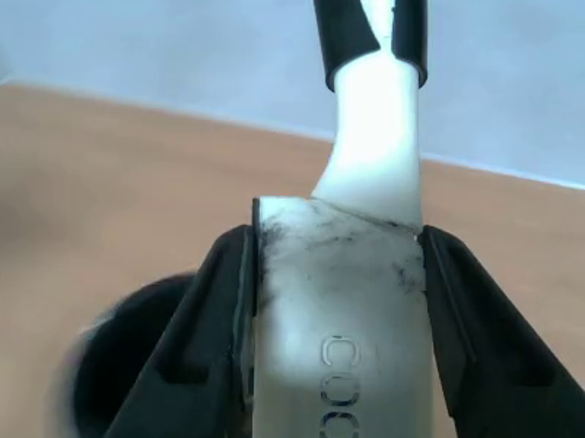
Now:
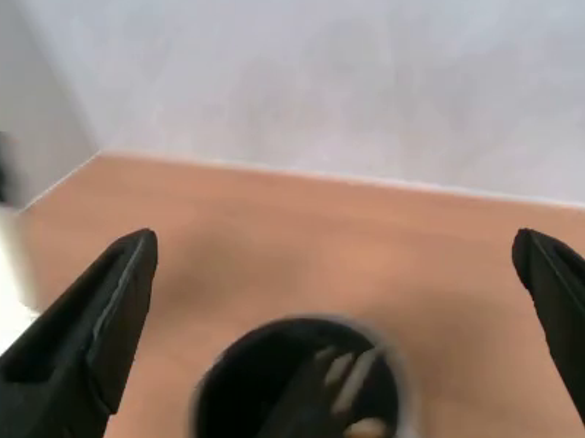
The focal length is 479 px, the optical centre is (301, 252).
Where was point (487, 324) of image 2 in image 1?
hidden
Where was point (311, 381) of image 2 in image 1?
hidden
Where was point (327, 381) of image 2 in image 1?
hidden
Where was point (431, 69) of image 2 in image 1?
hidden
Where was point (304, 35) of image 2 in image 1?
out of view
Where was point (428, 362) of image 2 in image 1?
hidden
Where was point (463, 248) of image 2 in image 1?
hidden
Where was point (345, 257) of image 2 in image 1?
hidden
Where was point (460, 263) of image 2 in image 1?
hidden
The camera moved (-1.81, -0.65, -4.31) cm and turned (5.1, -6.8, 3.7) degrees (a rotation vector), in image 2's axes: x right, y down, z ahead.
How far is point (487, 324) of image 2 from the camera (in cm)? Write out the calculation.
Match in image 1: hidden, so can't triangulate
Depth by eye ≈ 58.1 cm
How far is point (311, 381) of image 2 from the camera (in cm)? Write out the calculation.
Match in image 1: hidden, so can't triangulate
Depth by eye ≈ 33.4 cm
